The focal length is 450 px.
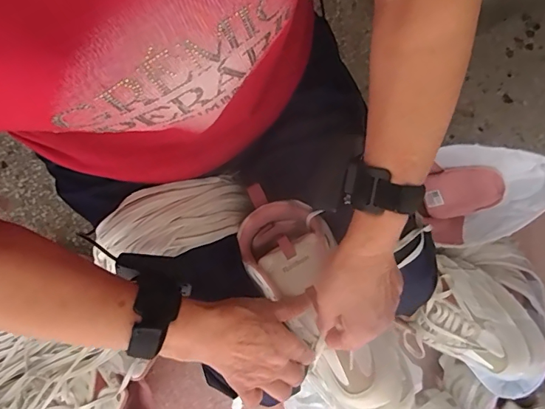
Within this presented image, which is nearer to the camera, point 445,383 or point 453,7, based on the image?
point 453,7

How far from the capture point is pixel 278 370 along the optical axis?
0.416 metres

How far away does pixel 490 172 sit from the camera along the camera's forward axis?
2.097ft

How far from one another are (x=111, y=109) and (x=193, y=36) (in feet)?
0.207

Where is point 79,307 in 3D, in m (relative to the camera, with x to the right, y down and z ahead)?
(-0.141, 0.075, 0.329)

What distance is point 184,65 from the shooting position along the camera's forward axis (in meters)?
0.252

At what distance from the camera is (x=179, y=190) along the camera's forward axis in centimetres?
47.9

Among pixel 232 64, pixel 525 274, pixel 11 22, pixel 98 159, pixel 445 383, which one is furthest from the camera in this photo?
pixel 445 383

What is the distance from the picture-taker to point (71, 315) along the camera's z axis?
1.073 feet

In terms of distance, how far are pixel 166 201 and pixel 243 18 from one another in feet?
0.872

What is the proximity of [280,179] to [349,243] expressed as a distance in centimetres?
18.6

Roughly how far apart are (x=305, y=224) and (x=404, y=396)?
21.8 centimetres

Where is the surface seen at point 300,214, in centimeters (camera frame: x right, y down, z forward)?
(3.1, 1.1, 50.7)

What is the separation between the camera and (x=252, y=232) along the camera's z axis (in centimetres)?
49.8

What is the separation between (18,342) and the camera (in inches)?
31.03

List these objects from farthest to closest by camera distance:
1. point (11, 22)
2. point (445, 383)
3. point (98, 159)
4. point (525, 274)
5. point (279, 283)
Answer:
point (445, 383) > point (525, 274) > point (279, 283) > point (98, 159) > point (11, 22)

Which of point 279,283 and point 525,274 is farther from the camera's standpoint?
point 525,274

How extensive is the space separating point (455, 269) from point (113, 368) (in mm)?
583

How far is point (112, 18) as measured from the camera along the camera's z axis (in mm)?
215

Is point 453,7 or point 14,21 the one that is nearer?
point 14,21

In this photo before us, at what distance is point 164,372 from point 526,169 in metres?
0.736

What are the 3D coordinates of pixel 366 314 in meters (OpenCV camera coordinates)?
(0.076, 0.089, 0.365)

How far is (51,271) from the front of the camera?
1.062 feet
